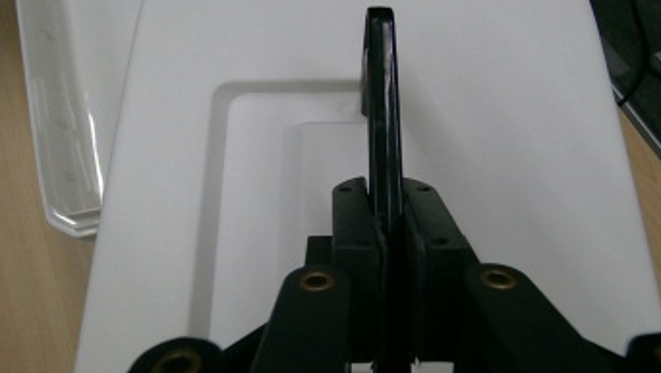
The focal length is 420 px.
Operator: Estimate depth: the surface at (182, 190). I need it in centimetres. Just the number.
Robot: 13.1
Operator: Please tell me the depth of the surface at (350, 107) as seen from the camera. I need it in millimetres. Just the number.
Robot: 147
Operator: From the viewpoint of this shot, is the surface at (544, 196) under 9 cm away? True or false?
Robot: false
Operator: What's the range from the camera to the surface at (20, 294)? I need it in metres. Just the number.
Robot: 0.344
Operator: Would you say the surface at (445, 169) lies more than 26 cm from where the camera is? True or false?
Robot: false
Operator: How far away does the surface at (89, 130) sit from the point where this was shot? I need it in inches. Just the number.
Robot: 14.7
